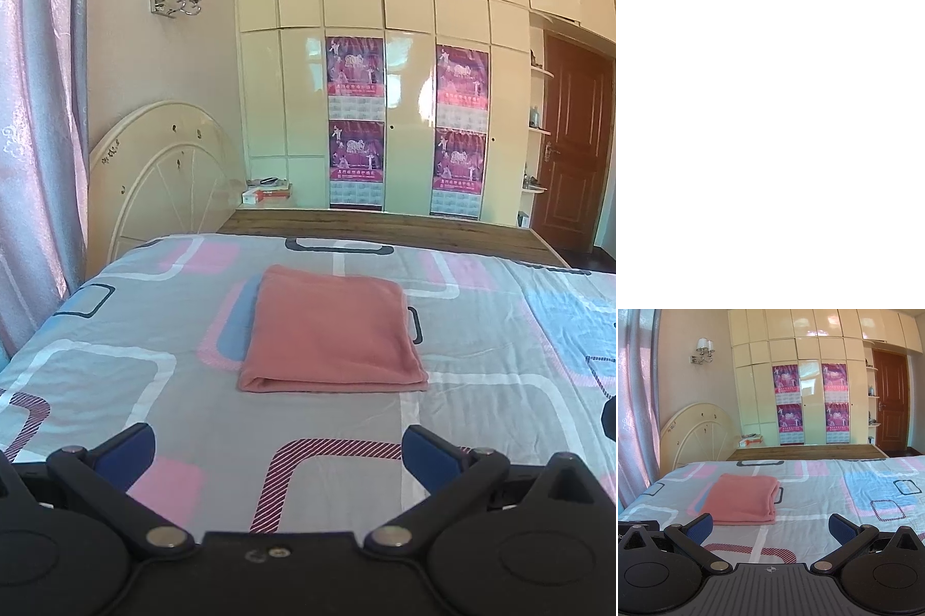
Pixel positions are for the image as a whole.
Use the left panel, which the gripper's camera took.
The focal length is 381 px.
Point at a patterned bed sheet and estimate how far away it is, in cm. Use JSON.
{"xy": [125, 379], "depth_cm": 49.0}
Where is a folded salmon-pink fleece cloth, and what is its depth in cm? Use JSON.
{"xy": [330, 334], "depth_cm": 55.0}
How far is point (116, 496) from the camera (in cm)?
7.0
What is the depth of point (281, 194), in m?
2.523
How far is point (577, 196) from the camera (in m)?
2.579
